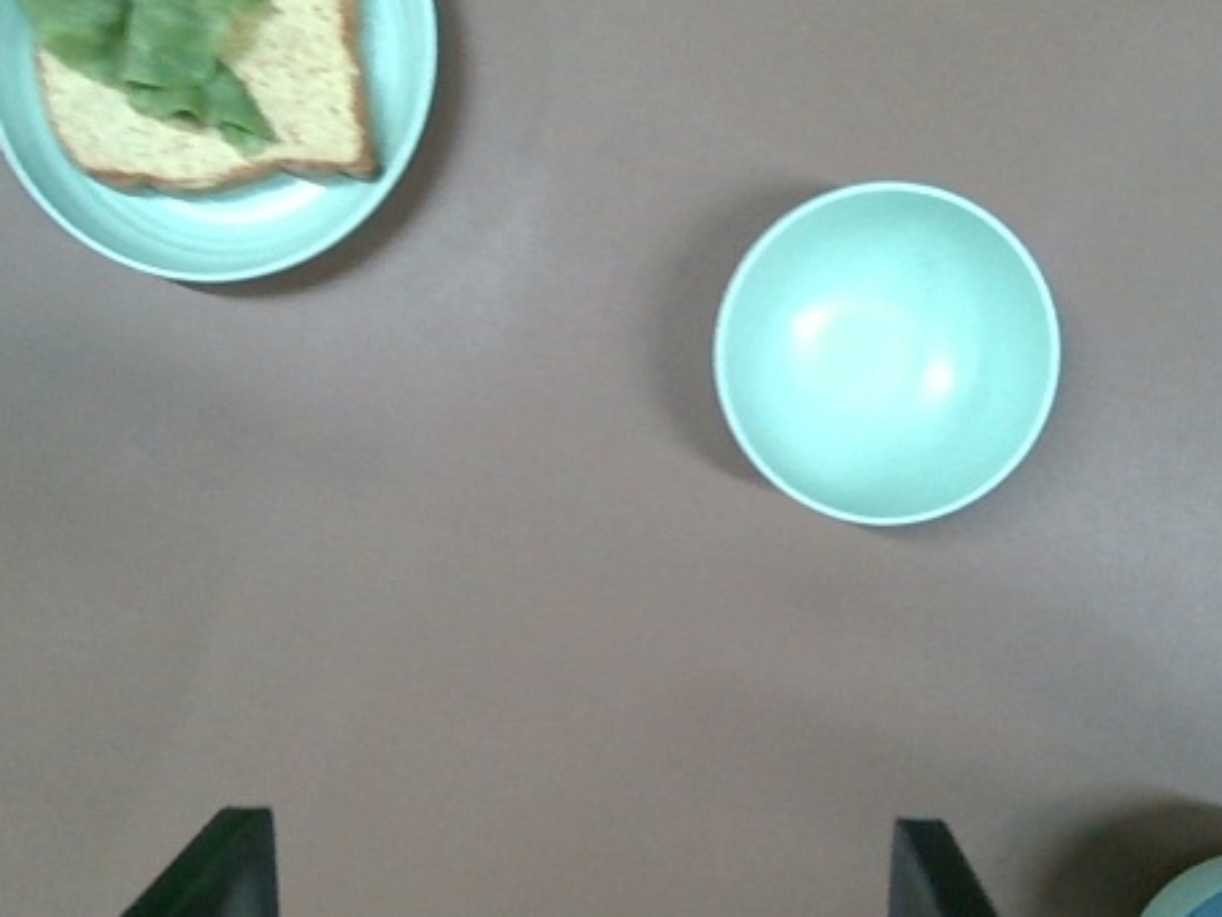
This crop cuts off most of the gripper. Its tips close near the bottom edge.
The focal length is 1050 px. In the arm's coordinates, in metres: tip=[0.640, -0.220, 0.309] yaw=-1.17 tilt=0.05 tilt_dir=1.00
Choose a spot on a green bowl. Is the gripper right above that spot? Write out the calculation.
Green bowl: at (1166, 915)
Spot straight below the gripper: (650, 583)
Gap right in the image ≈ 0.218 m
Gap up in the image ≈ -0.139 m
Image right, in the arm's axes = (cos(yaw), sin(yaw)) = (cos(-1.17), sin(-1.17)) = (0.390, -0.921)
Image up, in the arm's axes = (-sin(yaw), cos(yaw)) = (0.921, 0.390)
Move = gap right × image right + gap up × image up = 0.218 × (0.390, -0.921) + (-0.139) × (0.921, 0.390) = (-0.043, -0.255) m
Goal = tip + move = (0.640, -0.220) + (-0.043, -0.255) = (0.597, -0.475) m
Distance to move = √((-0.043)² + (-0.255)²) = 0.259 m
Lined up (within 0.02 m)? 0.259 ≥ 0.02, so no
